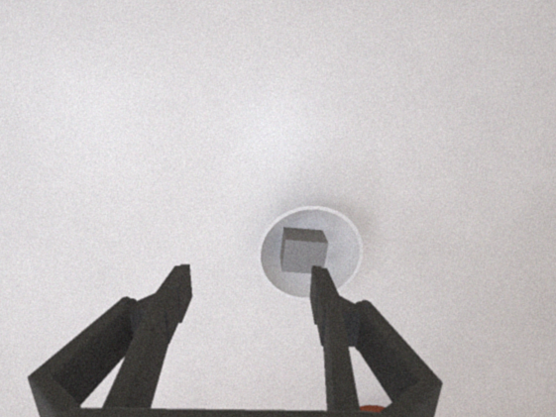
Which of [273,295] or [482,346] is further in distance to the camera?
[482,346]

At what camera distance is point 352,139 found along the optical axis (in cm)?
27.7

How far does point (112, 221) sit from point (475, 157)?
330 millimetres

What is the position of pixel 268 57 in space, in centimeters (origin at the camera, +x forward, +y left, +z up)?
(25.2, 0.8, 11.8)

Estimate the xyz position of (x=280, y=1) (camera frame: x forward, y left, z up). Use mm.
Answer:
(239, -2, 153)

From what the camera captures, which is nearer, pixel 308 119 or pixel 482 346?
pixel 308 119

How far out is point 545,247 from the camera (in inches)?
12.73

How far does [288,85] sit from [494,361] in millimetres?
380

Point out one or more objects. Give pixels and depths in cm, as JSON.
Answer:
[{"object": "bowl", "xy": [337, 257], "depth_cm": 30.5}, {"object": "block", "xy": [302, 250], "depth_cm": 27.2}]

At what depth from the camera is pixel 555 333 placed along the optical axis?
1.188ft

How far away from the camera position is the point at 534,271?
33.3cm

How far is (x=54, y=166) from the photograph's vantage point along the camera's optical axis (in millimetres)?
271

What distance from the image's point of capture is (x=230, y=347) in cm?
34.6

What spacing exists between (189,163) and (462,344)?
1.146 feet

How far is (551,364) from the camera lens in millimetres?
378

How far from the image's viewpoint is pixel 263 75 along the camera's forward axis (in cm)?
25.6

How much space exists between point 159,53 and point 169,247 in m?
0.165

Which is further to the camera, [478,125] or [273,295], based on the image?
[273,295]
